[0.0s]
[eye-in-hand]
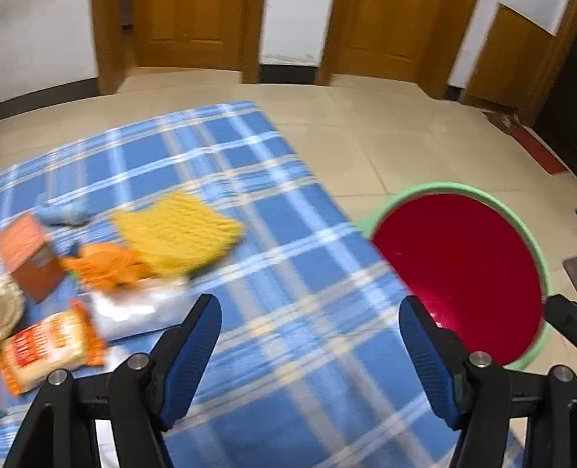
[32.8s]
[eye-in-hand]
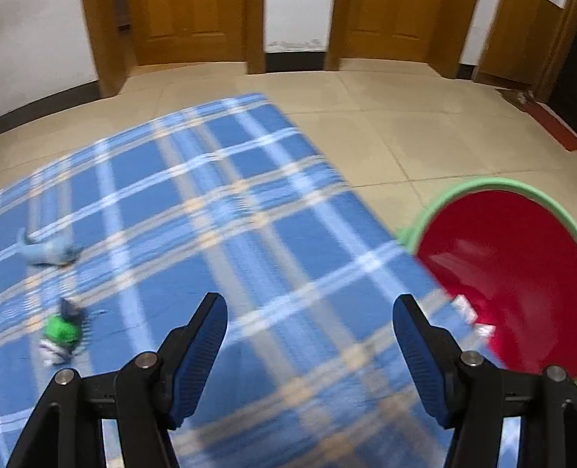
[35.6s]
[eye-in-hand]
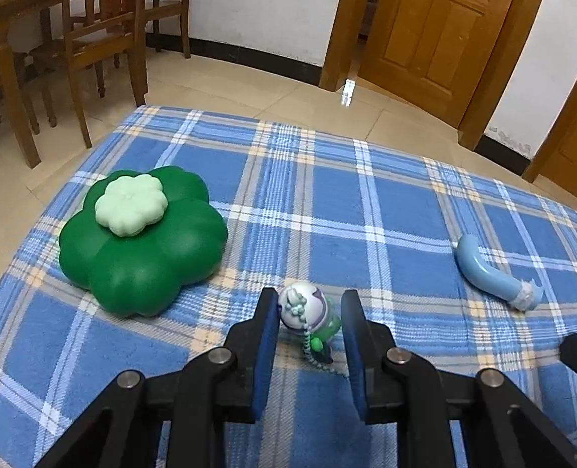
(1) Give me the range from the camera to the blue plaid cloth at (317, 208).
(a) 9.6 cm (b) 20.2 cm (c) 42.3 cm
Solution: b
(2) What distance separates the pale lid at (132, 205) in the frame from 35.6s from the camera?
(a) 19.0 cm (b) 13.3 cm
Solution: b
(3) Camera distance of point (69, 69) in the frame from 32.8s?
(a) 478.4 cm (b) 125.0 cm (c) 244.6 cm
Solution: b
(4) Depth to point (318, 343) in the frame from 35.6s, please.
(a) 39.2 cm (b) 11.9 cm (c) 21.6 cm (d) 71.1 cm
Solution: b
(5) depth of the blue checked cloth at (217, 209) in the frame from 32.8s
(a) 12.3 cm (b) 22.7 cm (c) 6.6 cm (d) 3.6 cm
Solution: b
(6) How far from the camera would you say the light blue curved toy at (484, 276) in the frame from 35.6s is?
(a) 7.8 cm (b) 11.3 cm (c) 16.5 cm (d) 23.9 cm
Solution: c
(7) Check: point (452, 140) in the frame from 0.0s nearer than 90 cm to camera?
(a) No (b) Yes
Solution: a
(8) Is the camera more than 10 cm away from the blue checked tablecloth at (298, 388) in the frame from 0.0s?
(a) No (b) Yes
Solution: b
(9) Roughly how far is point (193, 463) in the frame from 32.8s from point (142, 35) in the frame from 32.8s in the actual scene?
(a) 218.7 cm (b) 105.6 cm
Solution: a
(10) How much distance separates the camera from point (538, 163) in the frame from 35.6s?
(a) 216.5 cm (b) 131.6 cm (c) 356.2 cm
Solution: b
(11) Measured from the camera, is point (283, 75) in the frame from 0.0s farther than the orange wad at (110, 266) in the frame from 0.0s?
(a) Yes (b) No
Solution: a
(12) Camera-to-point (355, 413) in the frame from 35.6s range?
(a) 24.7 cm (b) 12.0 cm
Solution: b
